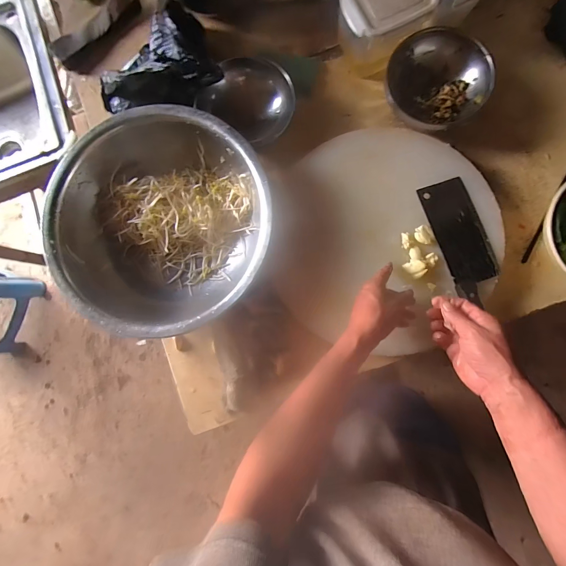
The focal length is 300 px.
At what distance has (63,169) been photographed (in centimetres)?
49.2

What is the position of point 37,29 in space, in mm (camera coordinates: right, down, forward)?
(-649, -672, 799)

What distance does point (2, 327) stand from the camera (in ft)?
5.029

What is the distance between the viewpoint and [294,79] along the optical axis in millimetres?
596

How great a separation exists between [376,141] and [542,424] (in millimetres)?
458

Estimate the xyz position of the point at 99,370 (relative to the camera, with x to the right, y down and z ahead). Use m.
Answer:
(-0.858, 0.411, 1.411)

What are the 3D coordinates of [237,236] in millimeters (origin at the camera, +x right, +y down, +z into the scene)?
(-86, -87, 562)

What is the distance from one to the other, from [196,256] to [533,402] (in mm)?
531

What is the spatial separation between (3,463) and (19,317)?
688mm

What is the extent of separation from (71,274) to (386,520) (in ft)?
1.823

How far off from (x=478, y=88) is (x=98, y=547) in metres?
2.123

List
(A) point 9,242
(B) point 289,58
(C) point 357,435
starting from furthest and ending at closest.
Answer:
1. (A) point 9,242
2. (B) point 289,58
3. (C) point 357,435

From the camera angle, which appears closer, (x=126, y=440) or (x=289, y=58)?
(x=289, y=58)

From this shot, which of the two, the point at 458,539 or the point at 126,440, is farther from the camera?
the point at 126,440

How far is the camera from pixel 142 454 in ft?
4.499

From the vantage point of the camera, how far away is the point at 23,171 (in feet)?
2.575

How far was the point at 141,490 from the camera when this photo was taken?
4.495 feet

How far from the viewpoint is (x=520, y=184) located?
21.54 inches

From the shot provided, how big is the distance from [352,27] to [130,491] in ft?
5.976

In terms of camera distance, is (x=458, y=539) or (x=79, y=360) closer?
(x=458, y=539)

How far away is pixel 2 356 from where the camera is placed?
148.3 cm

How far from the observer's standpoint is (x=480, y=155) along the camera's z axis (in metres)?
0.570

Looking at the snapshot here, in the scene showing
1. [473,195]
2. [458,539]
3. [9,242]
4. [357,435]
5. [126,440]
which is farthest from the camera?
[9,242]
